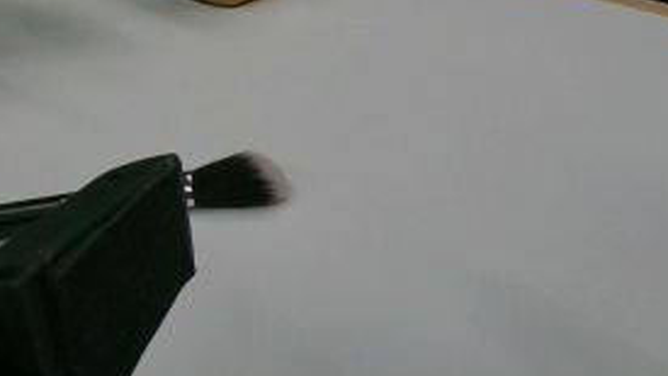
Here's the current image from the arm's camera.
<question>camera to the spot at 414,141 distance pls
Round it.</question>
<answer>25 cm.</answer>
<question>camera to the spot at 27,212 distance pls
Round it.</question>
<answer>21 cm.</answer>
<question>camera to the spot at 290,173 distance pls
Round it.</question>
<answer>23 cm.</answer>
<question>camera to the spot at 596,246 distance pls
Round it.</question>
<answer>19 cm.</answer>
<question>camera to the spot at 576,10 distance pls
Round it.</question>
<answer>36 cm.</answer>
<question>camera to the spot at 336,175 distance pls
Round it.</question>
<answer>23 cm.</answer>
